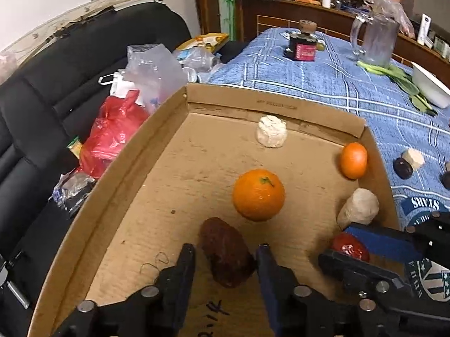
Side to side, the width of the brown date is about 0.9 in.
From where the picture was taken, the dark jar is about 13.1 in away.
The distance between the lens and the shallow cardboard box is 7.6 in.
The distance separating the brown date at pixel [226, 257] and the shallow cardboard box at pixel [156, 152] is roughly 4.9 in.
